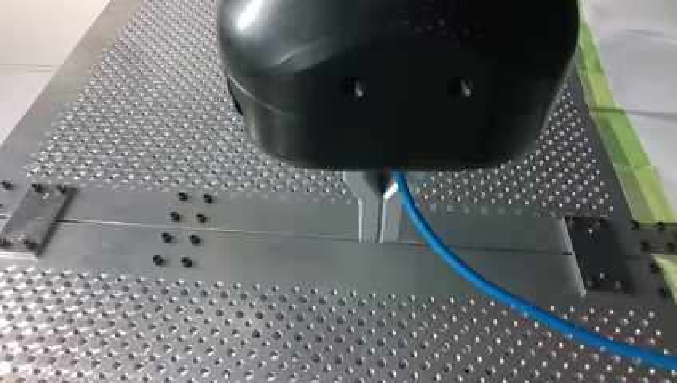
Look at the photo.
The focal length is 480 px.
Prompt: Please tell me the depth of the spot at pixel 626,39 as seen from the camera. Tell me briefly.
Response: I'd say 83.6 centimeters.

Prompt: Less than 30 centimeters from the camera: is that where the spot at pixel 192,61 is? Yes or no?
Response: No.

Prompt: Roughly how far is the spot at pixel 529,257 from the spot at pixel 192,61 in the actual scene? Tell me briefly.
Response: The distance is about 56.7 centimeters.

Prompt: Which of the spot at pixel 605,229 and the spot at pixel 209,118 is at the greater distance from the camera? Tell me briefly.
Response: That's the spot at pixel 209,118.

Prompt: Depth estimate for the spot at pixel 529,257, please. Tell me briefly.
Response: About 53.1 centimeters.

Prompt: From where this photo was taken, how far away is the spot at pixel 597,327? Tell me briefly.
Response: It's roughly 48.1 centimeters from the lens.

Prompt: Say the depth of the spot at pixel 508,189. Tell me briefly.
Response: 59.6 centimeters or so.

